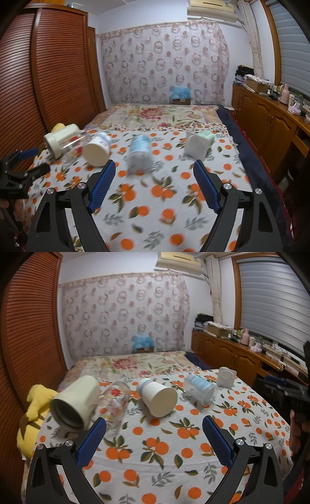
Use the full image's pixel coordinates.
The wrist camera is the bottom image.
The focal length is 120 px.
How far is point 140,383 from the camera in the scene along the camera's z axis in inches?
11.26

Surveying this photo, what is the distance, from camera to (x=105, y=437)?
0.672 feet

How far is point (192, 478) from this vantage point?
13.6 centimetres

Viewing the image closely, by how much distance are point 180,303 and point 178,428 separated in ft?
7.41

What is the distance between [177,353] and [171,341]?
2.519 ft

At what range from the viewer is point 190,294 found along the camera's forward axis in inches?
68.33

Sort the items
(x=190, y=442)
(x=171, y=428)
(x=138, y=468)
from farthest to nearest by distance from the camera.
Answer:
(x=171, y=428) → (x=190, y=442) → (x=138, y=468)

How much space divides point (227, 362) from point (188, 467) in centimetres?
164.4

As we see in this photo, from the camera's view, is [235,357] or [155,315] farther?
[155,315]

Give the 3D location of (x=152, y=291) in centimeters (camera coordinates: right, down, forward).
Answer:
(-4.7, -159.6, 160.7)

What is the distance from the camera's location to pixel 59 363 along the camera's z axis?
90.8 centimetres

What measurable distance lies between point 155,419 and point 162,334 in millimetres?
2063

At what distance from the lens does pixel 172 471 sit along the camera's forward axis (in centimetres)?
15.1

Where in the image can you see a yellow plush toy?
[35,407]

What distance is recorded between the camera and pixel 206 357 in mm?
1898

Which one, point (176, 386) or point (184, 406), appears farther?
point (176, 386)

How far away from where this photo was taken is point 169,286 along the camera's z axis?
1.59 m

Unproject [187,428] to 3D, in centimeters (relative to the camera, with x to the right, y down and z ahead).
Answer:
(6.7, 9.1, 22.6)
